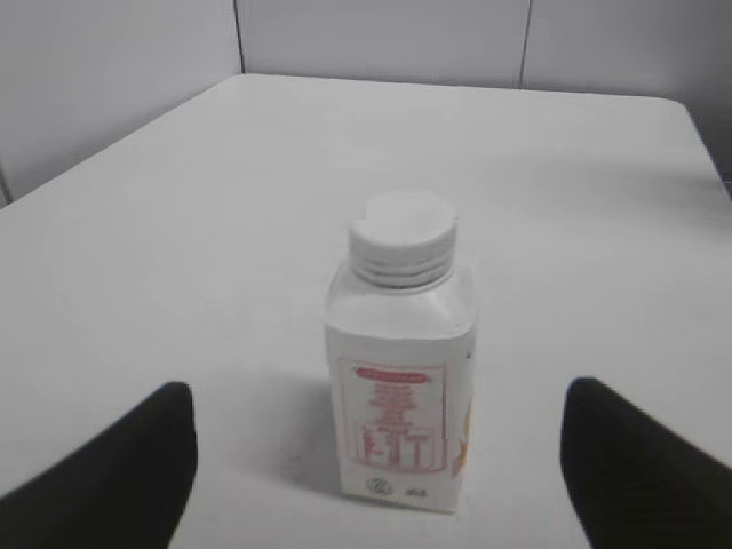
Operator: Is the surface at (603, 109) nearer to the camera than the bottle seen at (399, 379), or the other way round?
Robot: the bottle seen at (399, 379)
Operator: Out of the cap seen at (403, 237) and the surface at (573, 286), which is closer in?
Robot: the cap seen at (403, 237)
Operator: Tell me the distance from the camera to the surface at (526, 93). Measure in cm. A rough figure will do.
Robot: 65 centimeters
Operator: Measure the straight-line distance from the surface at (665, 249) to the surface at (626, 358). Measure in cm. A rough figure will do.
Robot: 12 centimeters
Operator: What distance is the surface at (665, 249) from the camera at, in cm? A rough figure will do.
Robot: 37 centimeters
